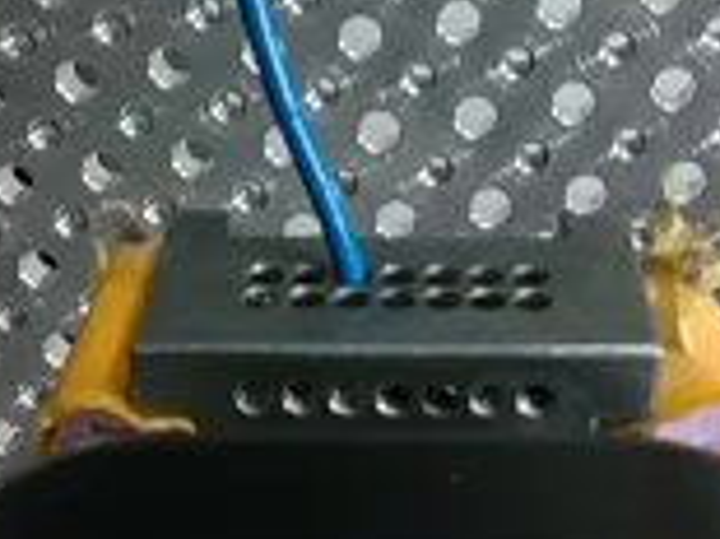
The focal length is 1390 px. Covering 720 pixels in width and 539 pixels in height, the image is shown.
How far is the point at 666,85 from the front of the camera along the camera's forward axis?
27.6cm

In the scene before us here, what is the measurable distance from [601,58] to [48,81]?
114mm

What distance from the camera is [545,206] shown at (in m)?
0.288

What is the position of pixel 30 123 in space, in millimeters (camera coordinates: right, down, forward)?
(-69, -31, 293)

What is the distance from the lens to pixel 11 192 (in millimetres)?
302

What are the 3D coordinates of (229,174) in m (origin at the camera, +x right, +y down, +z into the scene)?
(-0.027, -0.020, 0.293)

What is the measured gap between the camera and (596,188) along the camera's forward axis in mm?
285

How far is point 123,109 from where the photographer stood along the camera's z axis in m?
0.290

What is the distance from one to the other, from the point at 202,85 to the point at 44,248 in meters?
0.053

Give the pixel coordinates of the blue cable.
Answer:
[253,16]

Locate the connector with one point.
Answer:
(383,304)

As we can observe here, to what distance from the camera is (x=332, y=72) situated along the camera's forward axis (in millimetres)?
281

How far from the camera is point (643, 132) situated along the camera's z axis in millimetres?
280

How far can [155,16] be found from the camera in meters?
0.280
